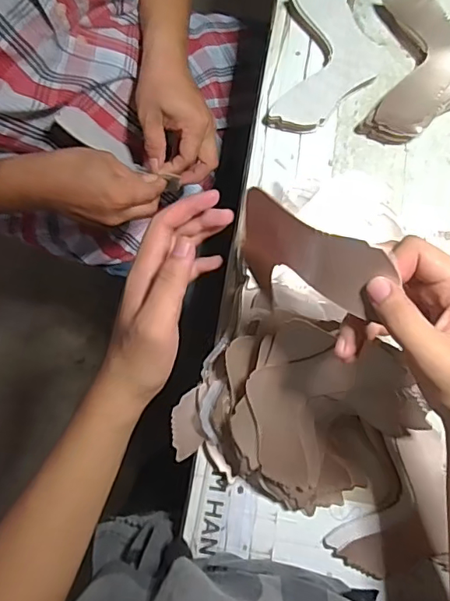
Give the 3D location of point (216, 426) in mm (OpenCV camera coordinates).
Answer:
(-6, 113, 474)

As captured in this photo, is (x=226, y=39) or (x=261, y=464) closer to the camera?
(x=261, y=464)

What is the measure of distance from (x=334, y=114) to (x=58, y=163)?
29.1 cm

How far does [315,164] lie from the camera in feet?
1.731

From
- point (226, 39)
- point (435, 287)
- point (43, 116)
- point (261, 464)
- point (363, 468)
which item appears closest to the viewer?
point (435, 287)

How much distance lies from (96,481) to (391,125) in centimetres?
41.3

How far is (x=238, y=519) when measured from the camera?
1.641ft

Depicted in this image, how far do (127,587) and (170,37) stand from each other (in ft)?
1.721

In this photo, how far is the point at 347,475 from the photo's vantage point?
48.8 cm

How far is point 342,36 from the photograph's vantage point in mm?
505

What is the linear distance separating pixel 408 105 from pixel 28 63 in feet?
1.243

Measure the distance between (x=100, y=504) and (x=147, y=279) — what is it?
0.167 m

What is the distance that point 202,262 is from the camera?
0.435 meters

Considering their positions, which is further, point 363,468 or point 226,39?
point 226,39

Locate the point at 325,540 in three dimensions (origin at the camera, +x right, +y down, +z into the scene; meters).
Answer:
(0.097, 0.225, 0.490)

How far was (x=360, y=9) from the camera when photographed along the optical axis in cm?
53.7

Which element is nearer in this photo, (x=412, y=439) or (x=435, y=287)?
(x=435, y=287)

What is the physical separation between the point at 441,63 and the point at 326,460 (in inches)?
16.44

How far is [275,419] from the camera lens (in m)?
0.442

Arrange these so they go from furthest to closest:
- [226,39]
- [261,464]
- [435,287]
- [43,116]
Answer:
[226,39], [43,116], [261,464], [435,287]

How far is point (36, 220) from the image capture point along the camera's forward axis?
73.1cm

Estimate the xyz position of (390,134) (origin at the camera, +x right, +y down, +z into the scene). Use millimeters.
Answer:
(171, -171, 494)

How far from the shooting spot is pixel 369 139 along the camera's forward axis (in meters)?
0.524
